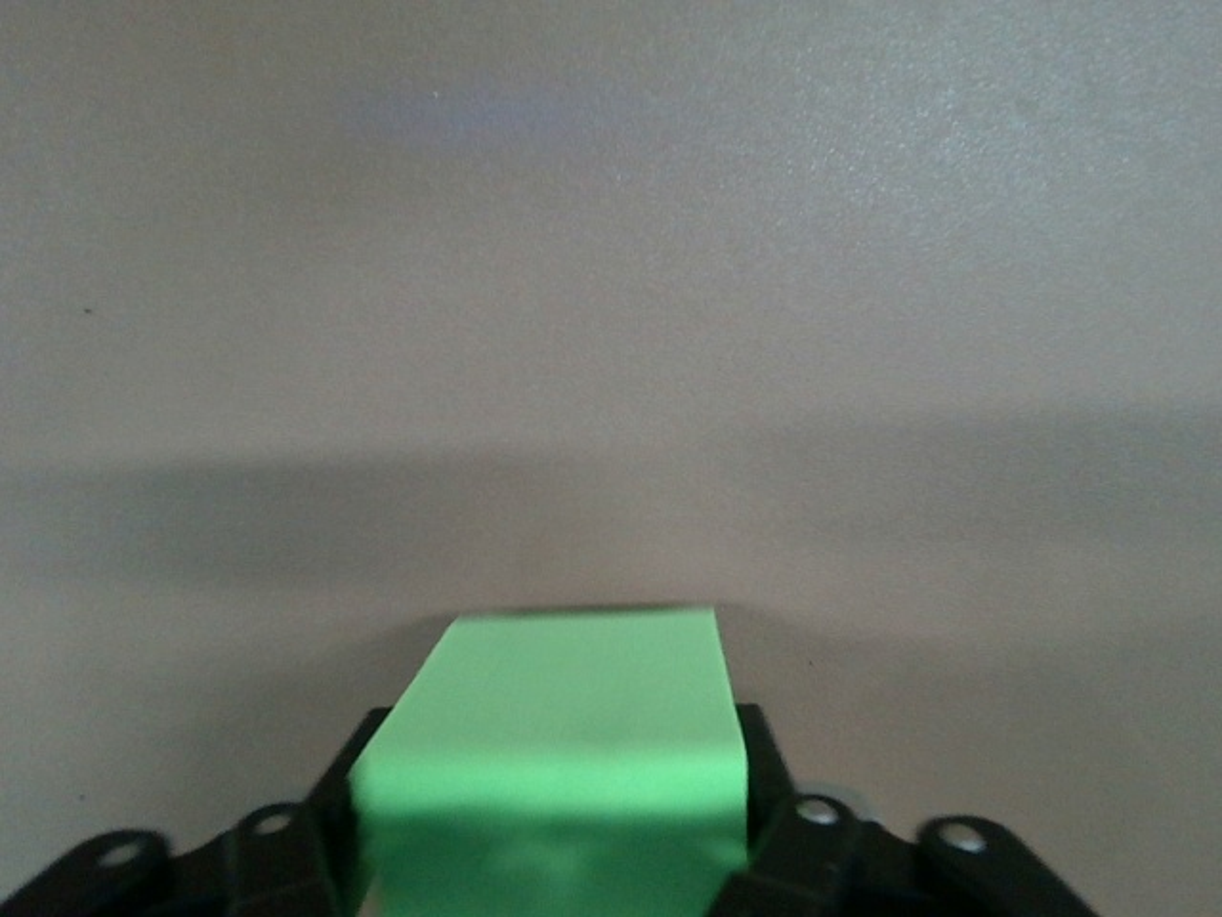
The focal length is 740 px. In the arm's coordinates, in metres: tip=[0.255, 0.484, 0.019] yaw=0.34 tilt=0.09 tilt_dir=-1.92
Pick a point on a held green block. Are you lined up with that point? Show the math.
Held green block: at (545, 734)
Spot straight below the gripper: (566, 730)
Error right in the image ≈ 0.002 m
Error up in the image ≈ 0.023 m
Image right, in the arm's axes = (cos(yaw), sin(yaw)) = (cos(0.34), sin(0.34)) = (0.943, 0.333)
Image up, in the arm's axes = (-sin(yaw), cos(yaw)) = (-0.333, 0.943)
Move = error right * image right + error up * image up = 0.002 * (0.943, 0.333) + 0.023 * (-0.333, 0.943) = (-0.006, 0.022) m
New position = tip + move = (0.255, 0.484) + (-0.006, 0.022) = (0.249, 0.506) m
Distance to move = sqrt((-0.006)^2 + 0.022^2) = 0.023 m
Lined up (within 0.02 m)? 0.023 >= 0.02, so no
